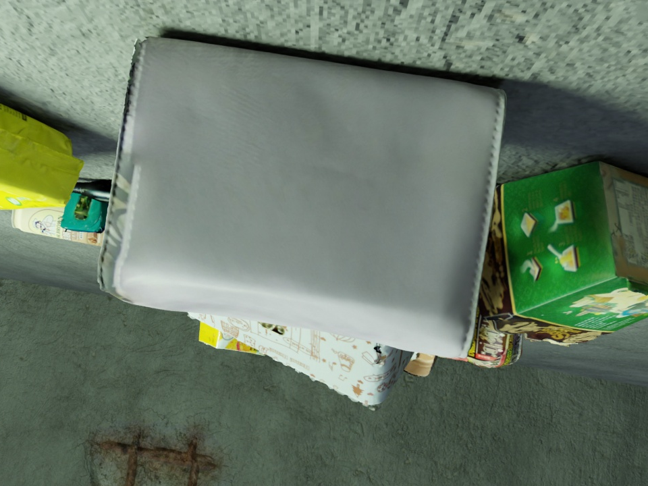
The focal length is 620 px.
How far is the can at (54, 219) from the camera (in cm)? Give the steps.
Edges: (11, 212), (103, 229)
Real size ~ 11.4 cm
Size in pixels = sqrt((103 - 11)**2 + (229 - 212)**2) = 94 px
Distance from the camera = focal length * real size / size in pixels = 620 * 11.4 / 94 = 75.2 cm
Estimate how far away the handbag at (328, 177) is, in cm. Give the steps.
Edges: (114, 164), (487, 226)
Real size ~ 21.3 cm
Size in pixels = sqrt((487 - 114)**2 + (226 - 164)**2) = 378 px
Distance from the camera = focal length * real size / size in pixels = 620 * 21.3 / 378 = 34.9 cm
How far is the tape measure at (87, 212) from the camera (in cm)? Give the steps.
Edges: (64, 209), (105, 219)
Real size ~ 4.9 cm
Size in pixels = sqrt((105 - 64)**2 + (219 - 209)**2) = 42 px
Distance from the camera = focal length * real size / size in pixels = 620 * 4.9 / 42 = 72.3 cm
